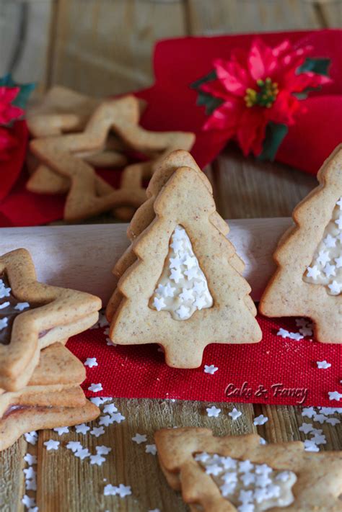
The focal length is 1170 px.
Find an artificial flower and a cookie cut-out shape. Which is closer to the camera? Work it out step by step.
Artificial flower: pixel (258, 91), depth ≈ 61.3 cm
Cookie cut-out shape: pixel (215, 269), depth ≈ 50.3 cm
Comparison: 50.3 < 61.3
Answer: cookie cut-out shape
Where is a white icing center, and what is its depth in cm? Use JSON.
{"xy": [181, 281], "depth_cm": 50.2}
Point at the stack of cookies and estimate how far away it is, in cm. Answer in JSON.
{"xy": [91, 147], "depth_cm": 61.0}
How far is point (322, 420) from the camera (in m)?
0.49
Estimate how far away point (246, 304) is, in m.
0.51
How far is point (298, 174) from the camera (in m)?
0.64
